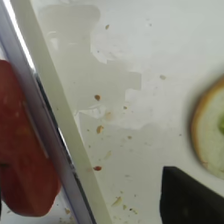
Align with the upright tomato slices at (10, 148): left or right?
left
Is the tray at (124, 114) leftwards compared to the claw?
no
How much approach distance remains between the fingertips and the tray at (124, 114)?
8.2cm
How much more must the gripper move forward for its fingers to be level with the upright tomato slices at (10, 148)?
2.4cm
